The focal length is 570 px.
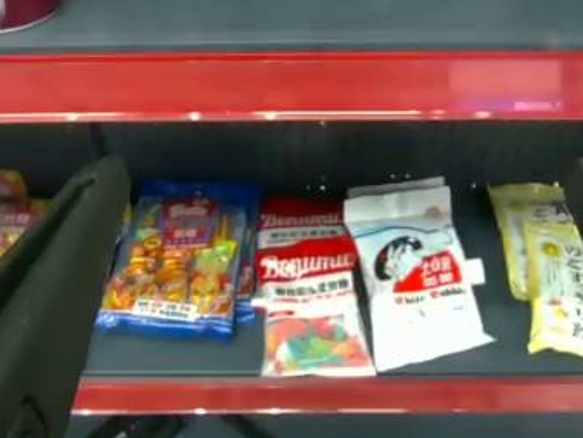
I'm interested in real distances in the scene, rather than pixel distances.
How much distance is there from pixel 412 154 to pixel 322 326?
0.276m

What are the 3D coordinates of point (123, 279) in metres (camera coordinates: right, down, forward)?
(-0.202, 0.073, 0.692)

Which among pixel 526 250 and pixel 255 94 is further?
pixel 526 250

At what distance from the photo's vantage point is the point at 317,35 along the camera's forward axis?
0.340 m

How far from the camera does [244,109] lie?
34.2 centimetres

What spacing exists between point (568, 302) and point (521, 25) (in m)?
0.429

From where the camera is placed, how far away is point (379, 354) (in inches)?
25.25

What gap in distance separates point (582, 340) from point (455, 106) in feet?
1.409

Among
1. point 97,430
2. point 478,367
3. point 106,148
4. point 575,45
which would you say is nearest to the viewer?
point 575,45

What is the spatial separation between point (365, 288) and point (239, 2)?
401 mm

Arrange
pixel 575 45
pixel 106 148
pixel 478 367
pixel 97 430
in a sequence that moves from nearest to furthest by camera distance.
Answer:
pixel 575 45 → pixel 478 367 → pixel 106 148 → pixel 97 430

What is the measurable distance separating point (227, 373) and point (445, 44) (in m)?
0.444

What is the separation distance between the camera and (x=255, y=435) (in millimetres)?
977

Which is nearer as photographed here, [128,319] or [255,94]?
[255,94]

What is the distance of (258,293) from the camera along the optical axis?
68.8cm

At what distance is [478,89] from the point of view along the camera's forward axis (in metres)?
0.330

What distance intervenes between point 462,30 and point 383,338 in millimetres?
398

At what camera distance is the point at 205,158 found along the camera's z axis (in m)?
0.784

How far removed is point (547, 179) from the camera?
80.0 centimetres

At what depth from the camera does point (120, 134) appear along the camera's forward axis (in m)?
0.770

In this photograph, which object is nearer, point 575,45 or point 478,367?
point 575,45

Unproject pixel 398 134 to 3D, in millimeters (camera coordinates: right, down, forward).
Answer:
(143, -113, 748)

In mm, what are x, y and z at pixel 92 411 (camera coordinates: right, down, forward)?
(-222, 215, 645)
